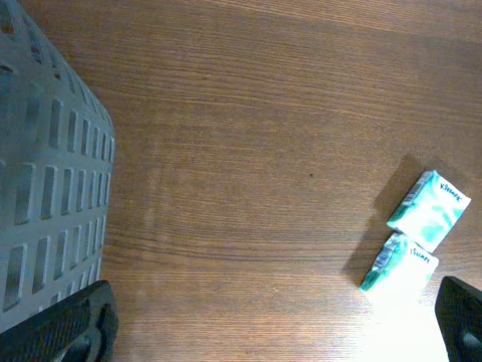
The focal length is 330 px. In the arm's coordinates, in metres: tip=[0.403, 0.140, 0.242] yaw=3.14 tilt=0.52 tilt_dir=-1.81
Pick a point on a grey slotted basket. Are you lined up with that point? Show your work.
Grey slotted basket: at (34, 131)
Going straight down, the gripper lands at: (245, 225)
Offset right in the picture ≈ -0.103 m
Offset up in the picture ≈ 0.058 m
Picture right, in the arm's axes = (cos(yaw), sin(yaw)) = (cos(3.14), sin(3.14)) = (-1.000, 0.002)
Picture up, in the arm's axes = (-sin(yaw), cos(yaw)) = (-0.002, -1.000)
Move = offset right * picture right + offset up * picture up = -0.103 * (-1.000, 0.002) + 0.058 * (-0.002, -1.000) = (0.103, -0.058) m
New position = tip + move = (0.403, 0.140) + (0.103, -0.058) = (0.506, 0.082) m
Distance to move = sqrt(0.103^2 + (-0.058)^2) = 0.118 m
Lined up (within 0.02 m)? 0.118 >= 0.02, so no
